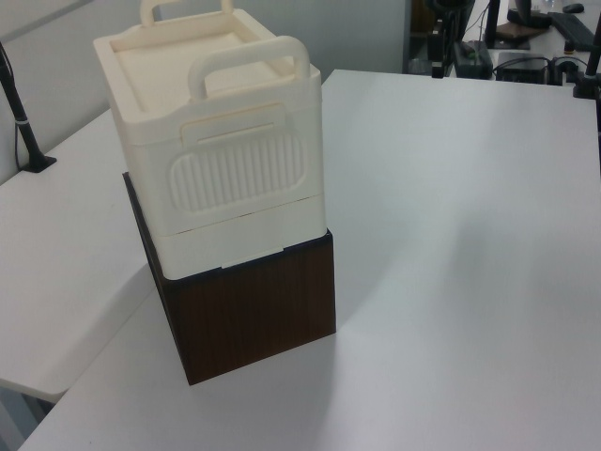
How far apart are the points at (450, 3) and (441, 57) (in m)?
0.090
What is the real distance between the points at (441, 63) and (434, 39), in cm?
6.3
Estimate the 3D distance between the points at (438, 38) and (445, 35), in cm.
3.9
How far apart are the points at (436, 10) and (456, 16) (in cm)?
5.8
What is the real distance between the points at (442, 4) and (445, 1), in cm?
0.6
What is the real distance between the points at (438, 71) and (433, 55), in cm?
4.2
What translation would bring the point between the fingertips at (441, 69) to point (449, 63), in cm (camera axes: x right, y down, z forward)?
1.7, -1.6, 1.1
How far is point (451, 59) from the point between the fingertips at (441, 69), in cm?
2.9
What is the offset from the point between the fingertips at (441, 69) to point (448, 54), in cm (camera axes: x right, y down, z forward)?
1.3, -2.9, 0.1
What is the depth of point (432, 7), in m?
0.977
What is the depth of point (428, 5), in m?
0.982
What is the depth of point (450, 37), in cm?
100.4
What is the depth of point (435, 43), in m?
0.989
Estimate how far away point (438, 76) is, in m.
1.051
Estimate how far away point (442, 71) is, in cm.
104.6
